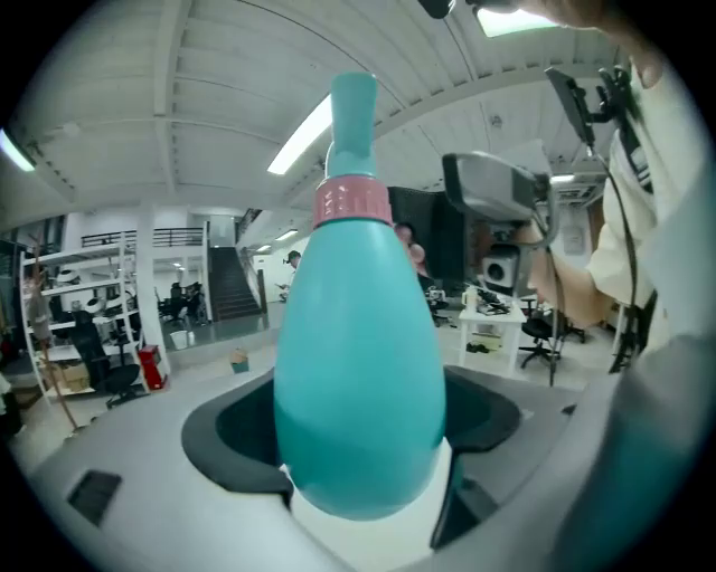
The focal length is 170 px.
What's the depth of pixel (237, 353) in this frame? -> 71.0 in.
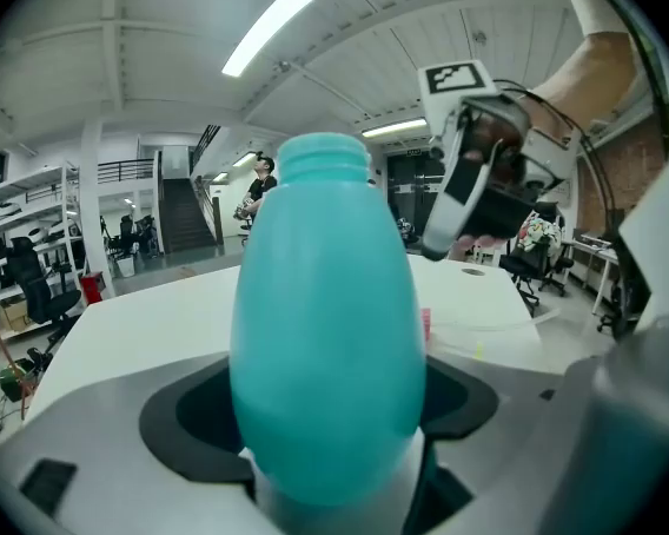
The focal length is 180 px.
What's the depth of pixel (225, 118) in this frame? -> 89.6 in.
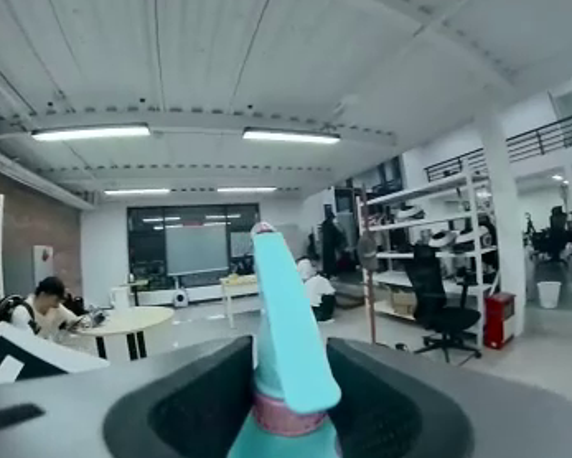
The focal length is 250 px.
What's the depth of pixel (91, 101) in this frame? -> 82.7 in.
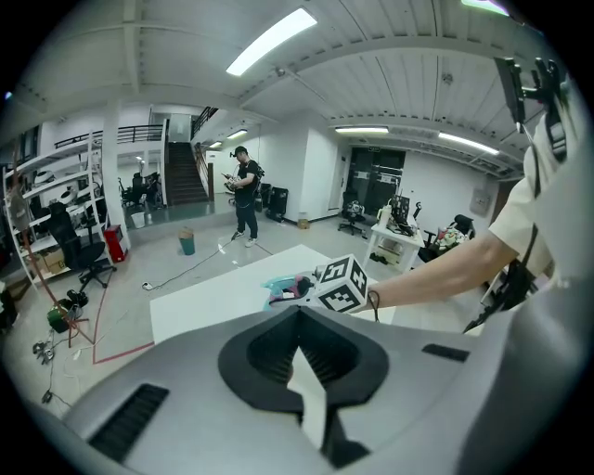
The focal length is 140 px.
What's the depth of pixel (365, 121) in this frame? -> 102.1 in.
